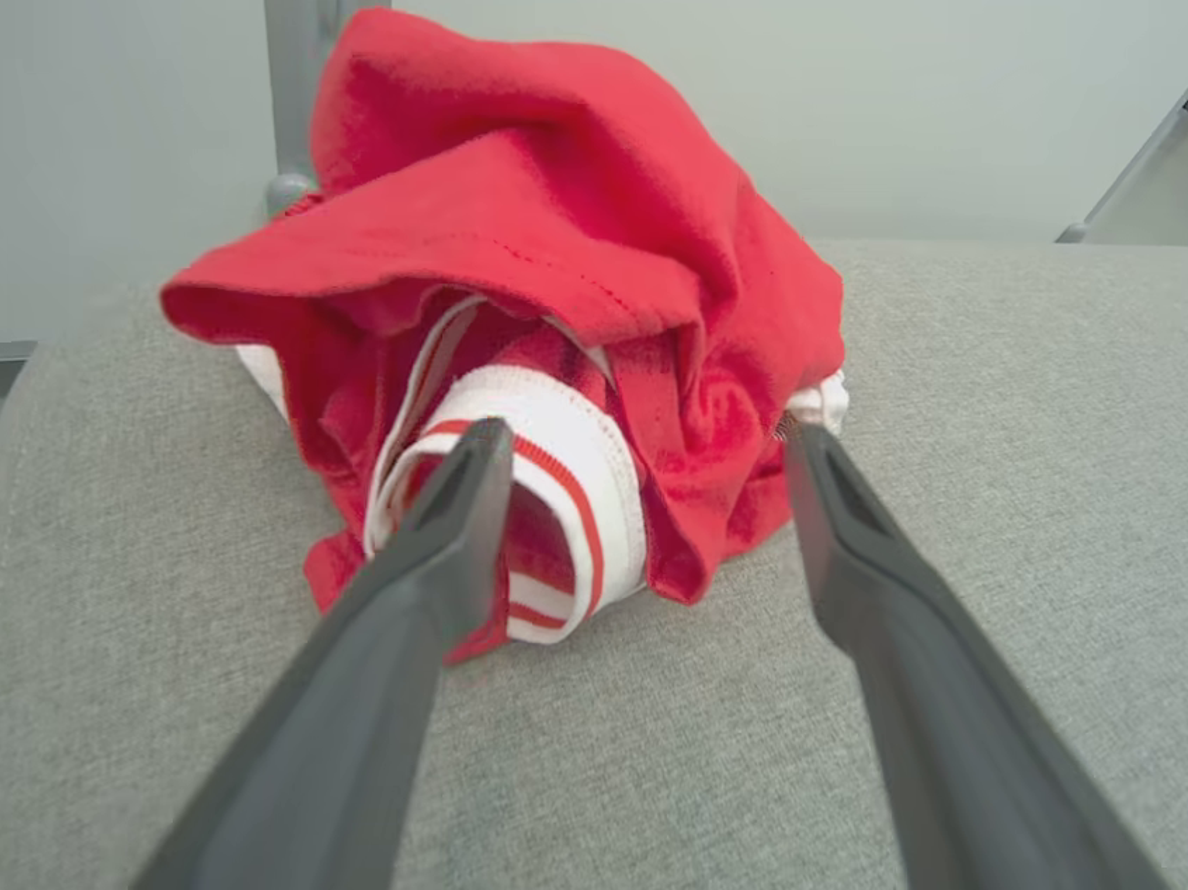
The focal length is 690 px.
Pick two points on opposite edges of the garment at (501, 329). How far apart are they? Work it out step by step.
Actual size: about 13.7 cm
Opposite edges: (326, 485), (713, 142)
Size in pixels = sqrt((713 - 326)^2 + (485 - 142)^2) = 517 px
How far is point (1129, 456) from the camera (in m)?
0.309
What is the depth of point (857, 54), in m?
0.619
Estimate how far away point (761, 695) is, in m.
0.186
